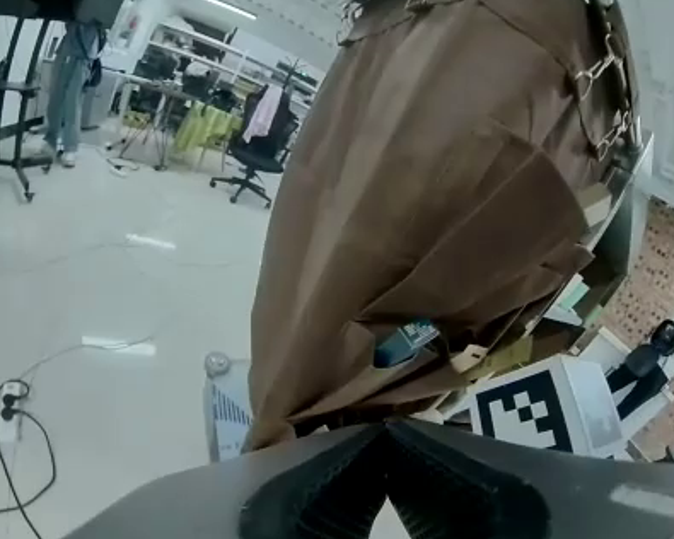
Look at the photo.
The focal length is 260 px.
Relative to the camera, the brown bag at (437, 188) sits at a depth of 15.8 centimeters.
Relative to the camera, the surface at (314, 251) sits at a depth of 23.0 centimeters.
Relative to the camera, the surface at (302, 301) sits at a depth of 22.9 centimeters.
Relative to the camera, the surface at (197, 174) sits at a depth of 250.1 centimeters.
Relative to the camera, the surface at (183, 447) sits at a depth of 54.6 centimeters.
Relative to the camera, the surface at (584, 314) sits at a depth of 66.7 centimeters.
